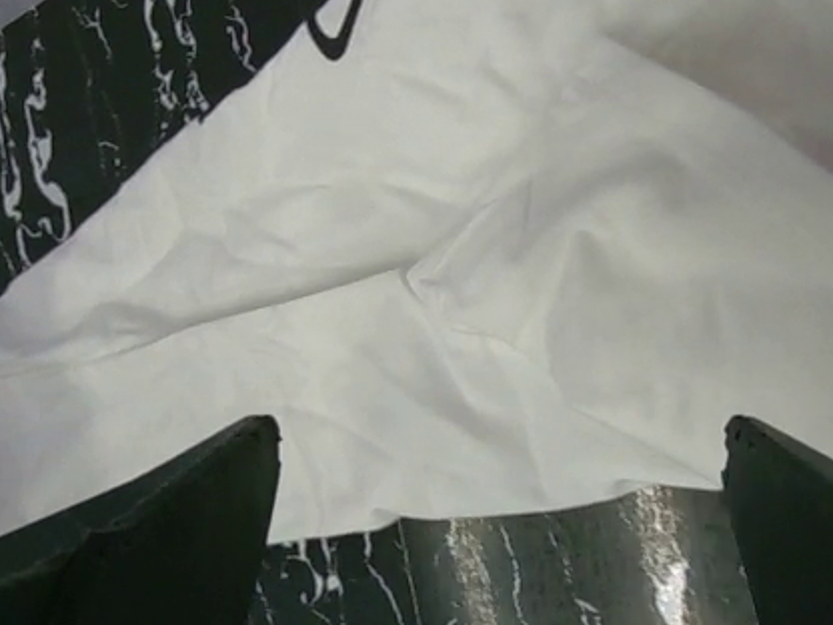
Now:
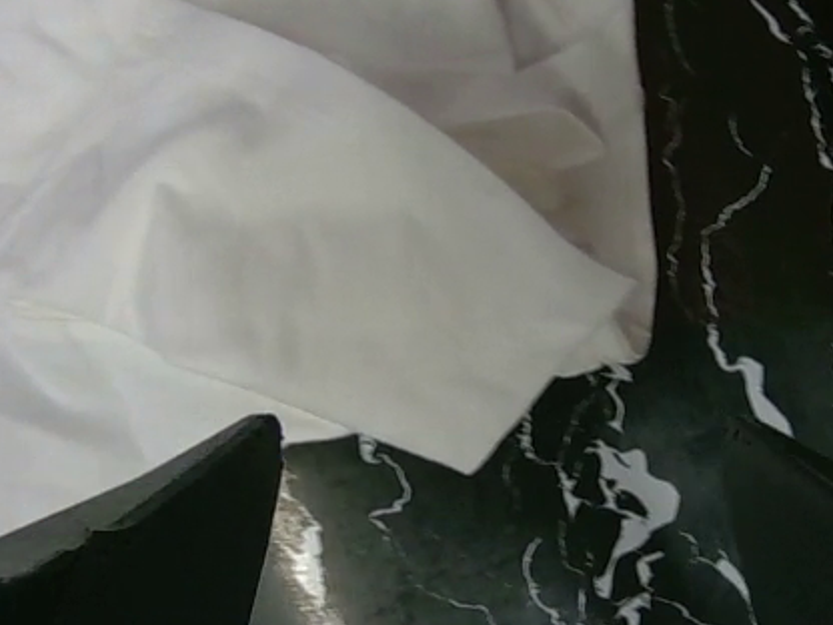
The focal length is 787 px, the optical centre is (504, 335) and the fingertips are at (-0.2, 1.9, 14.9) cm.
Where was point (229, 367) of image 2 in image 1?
[623, 418]
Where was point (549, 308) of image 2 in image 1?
out of view
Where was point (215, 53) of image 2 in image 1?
[646, 103]
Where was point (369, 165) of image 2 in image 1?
[792, 239]
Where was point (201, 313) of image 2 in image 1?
[602, 361]
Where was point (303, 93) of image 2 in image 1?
[728, 154]
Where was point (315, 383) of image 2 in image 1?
[706, 446]
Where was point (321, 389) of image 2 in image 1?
[710, 456]
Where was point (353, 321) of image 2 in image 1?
[754, 395]
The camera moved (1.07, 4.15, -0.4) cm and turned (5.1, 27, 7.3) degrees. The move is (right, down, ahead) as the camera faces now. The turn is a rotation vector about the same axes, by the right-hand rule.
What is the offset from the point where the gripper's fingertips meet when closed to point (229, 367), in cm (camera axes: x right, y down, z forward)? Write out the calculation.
Same point in image 1: (623, 418)
Lens distortion: small
Corrected for the turn = (623, 418) rotated by (-5.1, -27, -7.3) degrees = (257, 504)
Shift in y = 504 − 367 = 137 px
Pixels from centre = 504 − 335 = 169 px
Depth = (focal length × move down − pixels from centre × move ahead) / shift = (787 × 4.15 − 169 × (-0.4)) / 137 = (3266.05 − (-67.6)) / 137 = 3333.65 / 137 = 24.3 cm
Right of the camera = (x − centre x) × depth / focal length = (229 − 504) × 24.3 / 787 = -8.5 cm
Down from the camera = (y − centre y) × depth / focal length = (367 − 335) × 24.3 / 787 = 1.0 cm
From the fingertips = (right, down, depth) − fingertips = (-8.5, 1.0, 24.3) − (-0.2, 1.9, 14.9) = (-8.3, -0.9, 9.4) cm
Between the fingers? no
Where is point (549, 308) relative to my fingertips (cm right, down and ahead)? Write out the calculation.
Same point in image 1: out of view, so can't triangulate
Depth ≈ 24.3 cm
Right of the camera = (x − centre x) × depth / focal length = (549 − 504) × 24.3 / 787 = 1.4 cm
Down from the camera = (y − centre y) × depth / focal length = (308 − 335) × 24.3 / 787 = -0.8 cm
From the fingertips = (right, down, depth) − fingertips = (1.4, -0.8, 24.3) − (-0.2, 1.9, 14.9) = (1.6, -2.7, 9.4) cm
Between the fingers? no
